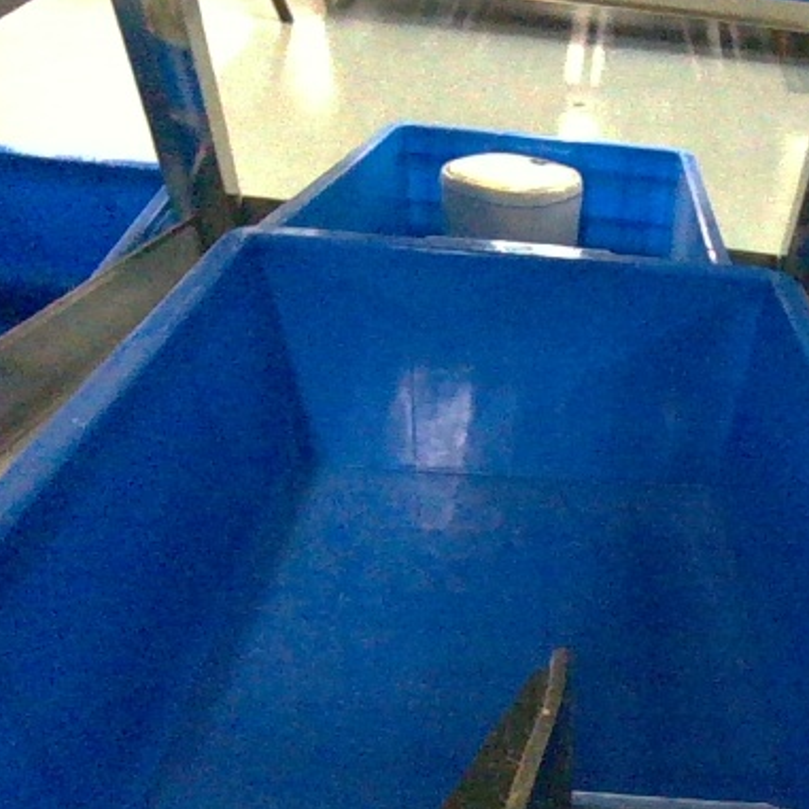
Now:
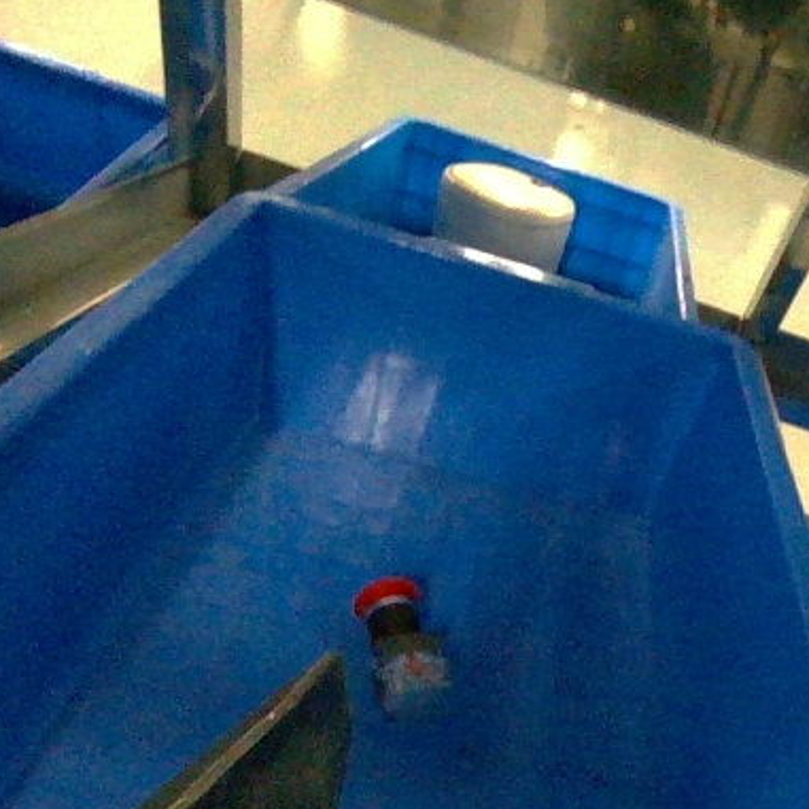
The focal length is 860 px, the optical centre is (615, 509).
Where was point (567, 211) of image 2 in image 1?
[575, 183]
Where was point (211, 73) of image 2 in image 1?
[196, 128]
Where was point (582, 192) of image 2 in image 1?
[587, 160]
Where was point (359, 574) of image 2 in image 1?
[426, 601]
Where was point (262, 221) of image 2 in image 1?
[255, 256]
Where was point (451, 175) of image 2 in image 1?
[448, 172]
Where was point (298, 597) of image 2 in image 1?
[367, 637]
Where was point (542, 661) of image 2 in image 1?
[633, 657]
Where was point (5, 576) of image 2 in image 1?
[43, 677]
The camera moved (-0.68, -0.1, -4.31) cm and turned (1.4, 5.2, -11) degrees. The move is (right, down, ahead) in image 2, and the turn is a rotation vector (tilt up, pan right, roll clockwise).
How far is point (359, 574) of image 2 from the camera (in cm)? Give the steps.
Match in image 1: (426, 601)
Lens distortion: small
Without the rotation = (426, 601) rotated by (-1.4, -5.2, 11) degrees = (325, 578)
Parallax in x = 325 − 359 = -34 px
Pixels from centre = 325 − 615 = -290 px
Depth = (focal length × move right − pixels from centre × move ahead) ÷ parallax = (860 × (-0.68) − (-290) × (-4.31)) ÷ (-34) = (-584.8 − 1249.9) ÷ (-34) = -1834.7 ÷ (-34) = 54.0 cm
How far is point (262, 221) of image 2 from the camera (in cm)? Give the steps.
Match in image 1: (255, 256)
Lens distortion: small
Without the rotation = (255, 256) rotated by (-1.4, -5.2, 11) degrees = (219, 195)
Parallax in x = 219 − 262 = -43 px
Pixels from centre = 219 − 615 = -396 px
Depth = (focal length × move right − pixels from centre × move ahead) ÷ parallax = (860 × (-0.68) − (-396) × (-4.31)) ÷ (-43) = (-584.8 − 1706.76) ÷ (-43) = -2291.56 ÷ (-43) = 53.3 cm
